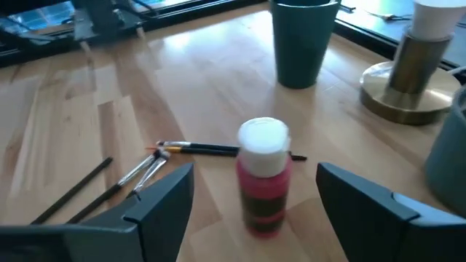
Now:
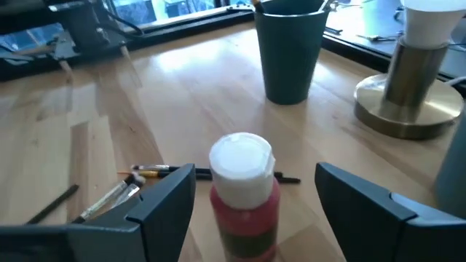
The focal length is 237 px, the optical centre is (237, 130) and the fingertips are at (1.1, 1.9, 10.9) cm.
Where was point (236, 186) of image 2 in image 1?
[257, 159]
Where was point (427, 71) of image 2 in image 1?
[430, 62]
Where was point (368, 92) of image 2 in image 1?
[374, 79]
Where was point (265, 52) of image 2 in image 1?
[278, 40]
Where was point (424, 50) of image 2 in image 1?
[428, 42]
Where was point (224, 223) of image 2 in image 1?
[245, 187]
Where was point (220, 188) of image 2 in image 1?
[244, 159]
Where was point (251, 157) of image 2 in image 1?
[271, 136]
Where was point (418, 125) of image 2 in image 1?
[417, 112]
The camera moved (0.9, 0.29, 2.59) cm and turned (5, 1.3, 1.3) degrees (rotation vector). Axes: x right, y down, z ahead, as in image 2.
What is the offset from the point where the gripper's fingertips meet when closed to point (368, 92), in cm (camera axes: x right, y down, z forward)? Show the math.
In image 1: (374, 79)
Lens distortion: small
Without the rotation = (374, 79) rotated by (-5, -1.3, -1.3) degrees = (364, 98)
Shift in y = 98 - 92 = 6 px, too small to triangulate
Estimated depth: about 26.5 cm
Right of the camera: about 14.8 cm
Down from the camera: about -4.4 cm
Offset = (right, down, depth) - fingertips = (14.8, -4.4, 26.5) - (1.1, 1.9, 10.9) = (13.7, -6.3, 15.6) cm
Would closing now pinch that exact spot? no
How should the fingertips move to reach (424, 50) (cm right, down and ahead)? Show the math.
In image 1: (428, 42)
Lens distortion: small, but the parallax is too slight for a reliable depth
Estimated depth: about 20.0 cm
Right of the camera: about 15.9 cm
Down from the camera: about -6.9 cm
Offset = (right, down, depth) - fingertips = (15.9, -6.9, 20.0) - (1.1, 1.9, 10.9) = (14.8, -8.8, 9.1) cm
Would closing now pinch that exact spot? no
